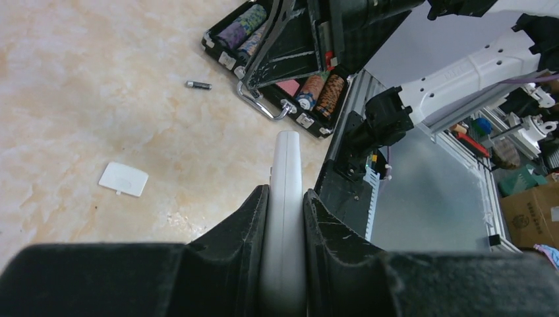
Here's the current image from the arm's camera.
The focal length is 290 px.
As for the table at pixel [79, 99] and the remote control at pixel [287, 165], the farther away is the table.
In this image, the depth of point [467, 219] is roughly 73.8cm.
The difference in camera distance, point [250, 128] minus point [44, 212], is 20.4cm.
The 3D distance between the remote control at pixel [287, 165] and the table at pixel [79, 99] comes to 35.8cm.
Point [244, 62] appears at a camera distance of 52.1cm.
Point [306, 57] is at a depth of 29.3cm.
